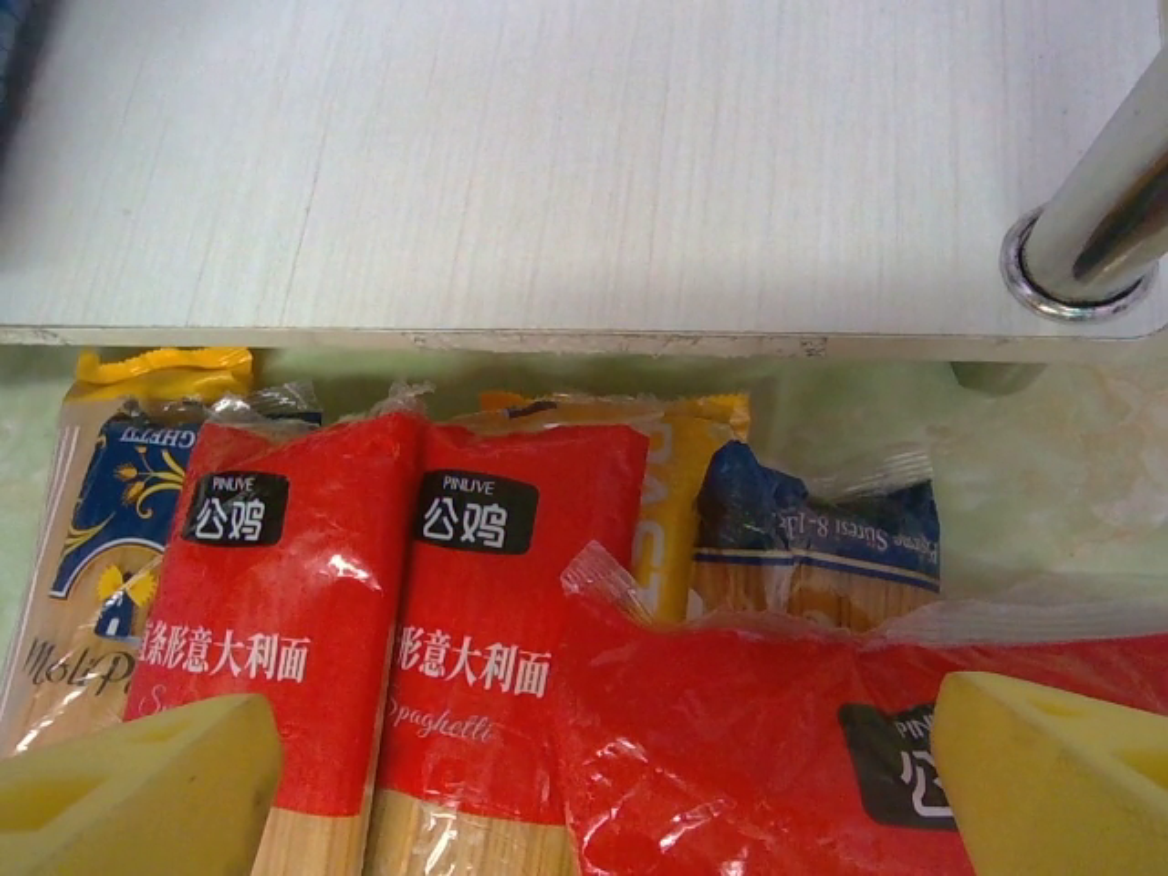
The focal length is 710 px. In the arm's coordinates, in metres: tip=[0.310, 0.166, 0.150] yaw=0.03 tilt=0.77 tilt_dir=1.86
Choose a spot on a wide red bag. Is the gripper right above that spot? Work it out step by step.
Wide red bag: pixel (730, 712)
Spot straight below the gripper: (670, 697)
Offset right in the image ≈ 0.011 m
Offset up in the image ≈ -0.003 m
Image right, in the arm's axes = (cos(yaw), sin(yaw)) = (cos(0.03), sin(0.03)) = (1.000, 0.030)
Image up, in the arm's axes = (-sin(yaw), cos(yaw)) = (-0.030, 1.000)
Move = offset right · image right + offset up · image up = 0.011 · (1.000, 0.030) + (-0.003) · (-0.030, 1.000) = (0.011, -0.003) m
Target = tip + move = (0.310, 0.166) + (0.011, -0.003) = (0.321, 0.163) m
Length of the move = √(0.011² + (-0.003)²) = 0.011 m
Lined up (within 0.02 m)? 0.011 < 0.02, so yes
